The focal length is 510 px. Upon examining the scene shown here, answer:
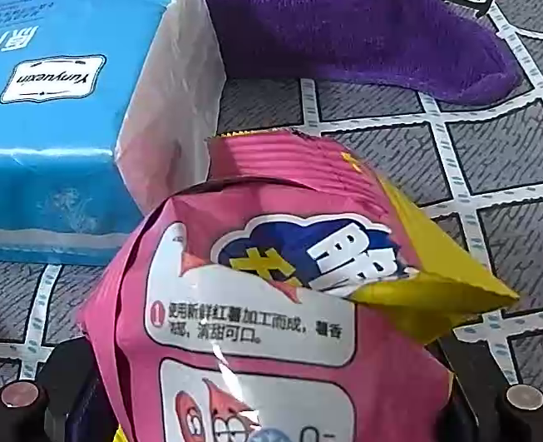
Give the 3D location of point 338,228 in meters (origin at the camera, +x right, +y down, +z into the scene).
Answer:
(0.011, 0.001, 0.082)

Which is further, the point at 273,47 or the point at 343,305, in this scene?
the point at 273,47

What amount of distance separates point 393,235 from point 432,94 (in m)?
0.11

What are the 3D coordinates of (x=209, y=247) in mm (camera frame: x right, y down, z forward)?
(-10, 4, 83)

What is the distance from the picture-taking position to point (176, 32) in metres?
0.13

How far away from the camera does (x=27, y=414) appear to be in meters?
0.07

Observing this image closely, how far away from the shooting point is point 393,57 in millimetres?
172

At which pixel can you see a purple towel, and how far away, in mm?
(305, 15), 164 mm

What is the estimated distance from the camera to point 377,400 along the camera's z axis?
2.79 inches

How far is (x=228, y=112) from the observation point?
18.1 centimetres

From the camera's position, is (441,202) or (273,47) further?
(273,47)

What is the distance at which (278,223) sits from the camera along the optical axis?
0.09 m

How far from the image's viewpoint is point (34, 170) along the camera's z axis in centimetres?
10.6

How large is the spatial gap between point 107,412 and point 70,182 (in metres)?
0.05

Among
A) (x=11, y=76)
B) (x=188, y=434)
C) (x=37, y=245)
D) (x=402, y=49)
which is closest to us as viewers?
(x=188, y=434)

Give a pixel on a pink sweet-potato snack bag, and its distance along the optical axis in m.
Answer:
[255, 439], 0.066 m

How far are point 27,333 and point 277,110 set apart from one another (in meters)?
0.11

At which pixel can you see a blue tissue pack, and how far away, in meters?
(14, 106), 0.111 meters

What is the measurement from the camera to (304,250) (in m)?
0.08
